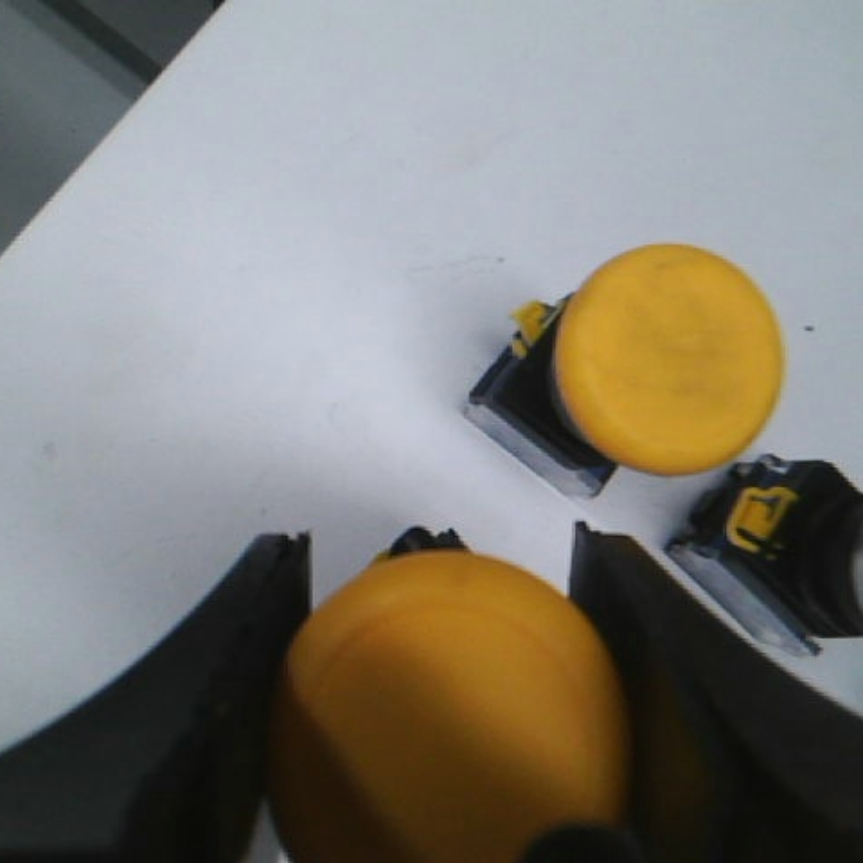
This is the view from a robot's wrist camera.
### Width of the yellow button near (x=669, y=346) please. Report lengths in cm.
3.7cm

